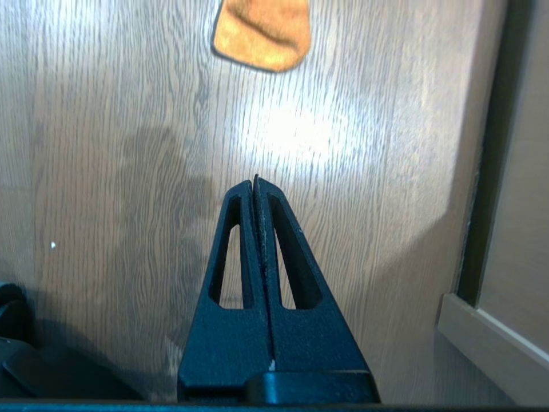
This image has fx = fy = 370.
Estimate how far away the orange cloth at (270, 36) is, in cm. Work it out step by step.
Actual size: about 12.5 cm
Edges: (214, 36), (310, 36)
Apparent size = 310 - 214 = 96 px
Distance = focal length * actual size / apparent size = 370 * 12.5 / 96 = 48.2 cm
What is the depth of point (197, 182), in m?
0.526
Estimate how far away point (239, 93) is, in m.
0.505
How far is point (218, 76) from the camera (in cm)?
50.2
